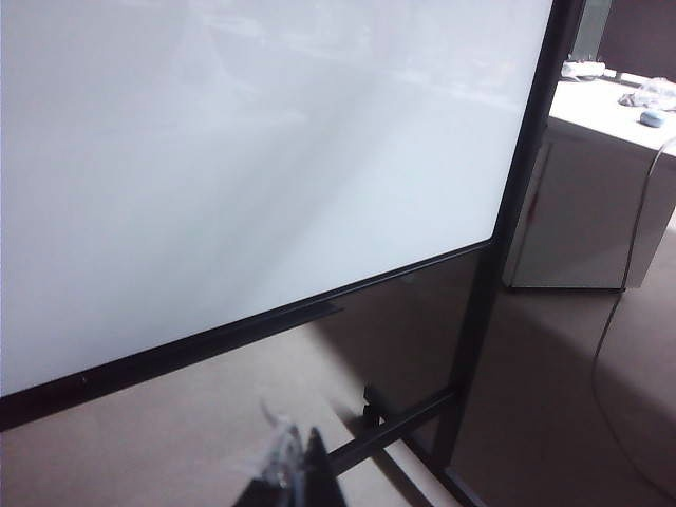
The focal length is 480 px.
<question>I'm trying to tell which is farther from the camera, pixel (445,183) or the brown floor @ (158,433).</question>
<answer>brown floor @ (158,433)</answer>
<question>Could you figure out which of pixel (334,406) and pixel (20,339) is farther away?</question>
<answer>pixel (334,406)</answer>
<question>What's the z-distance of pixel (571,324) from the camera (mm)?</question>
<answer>1673</answer>
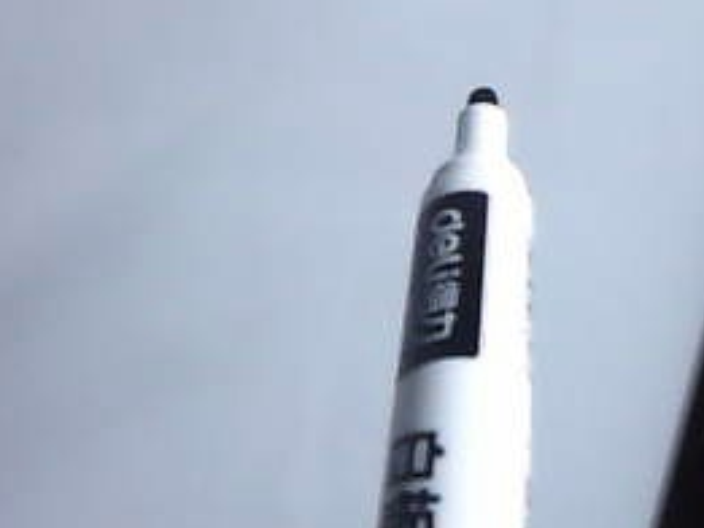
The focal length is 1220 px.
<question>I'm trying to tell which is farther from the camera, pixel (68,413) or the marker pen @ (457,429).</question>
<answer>pixel (68,413)</answer>
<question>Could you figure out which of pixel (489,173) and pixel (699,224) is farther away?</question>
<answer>pixel (699,224)</answer>
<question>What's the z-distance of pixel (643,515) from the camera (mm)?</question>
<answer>464</answer>
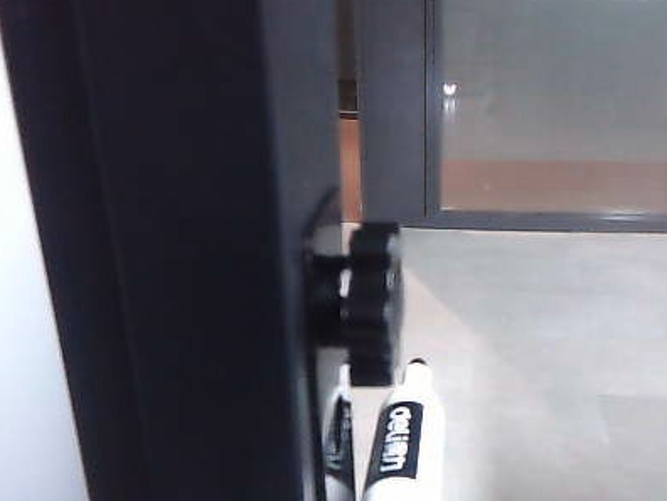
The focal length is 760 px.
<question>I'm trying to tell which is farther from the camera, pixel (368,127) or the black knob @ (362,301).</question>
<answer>pixel (368,127)</answer>
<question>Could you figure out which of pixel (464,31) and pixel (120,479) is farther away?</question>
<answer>pixel (464,31)</answer>
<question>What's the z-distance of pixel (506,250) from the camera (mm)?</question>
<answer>2497</answer>
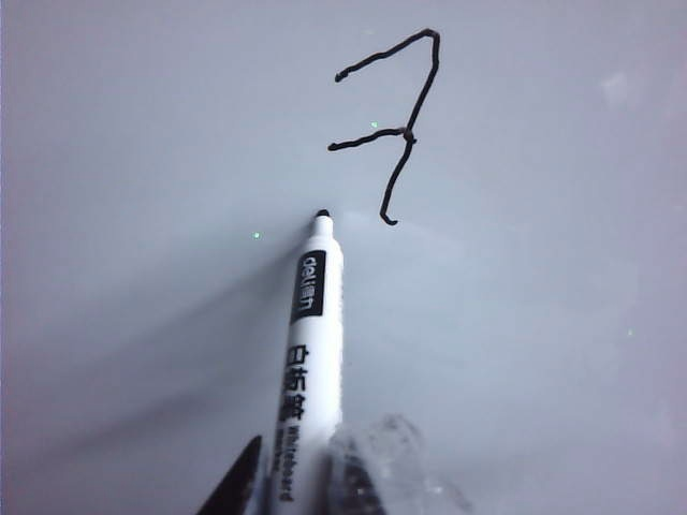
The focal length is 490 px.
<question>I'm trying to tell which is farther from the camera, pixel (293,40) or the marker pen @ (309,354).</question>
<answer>pixel (293,40)</answer>
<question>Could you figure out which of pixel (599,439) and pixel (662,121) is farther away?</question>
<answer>pixel (599,439)</answer>
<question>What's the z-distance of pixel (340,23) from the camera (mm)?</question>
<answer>153</answer>
